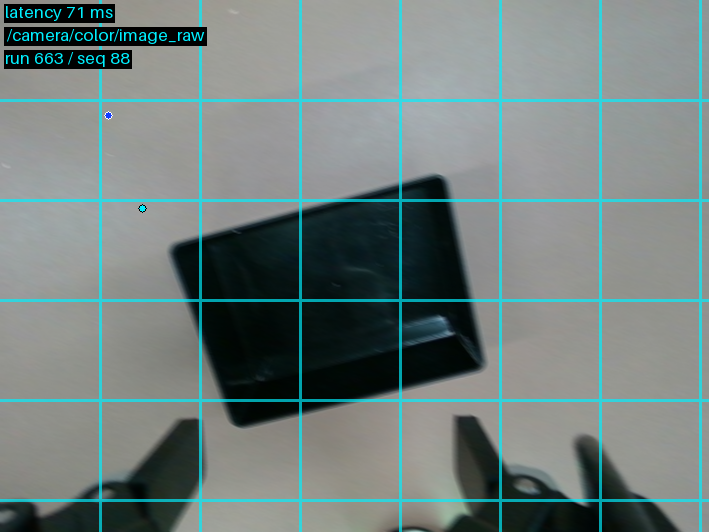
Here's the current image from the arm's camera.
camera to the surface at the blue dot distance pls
544 mm
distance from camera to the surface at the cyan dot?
571 mm
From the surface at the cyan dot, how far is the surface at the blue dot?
123 mm
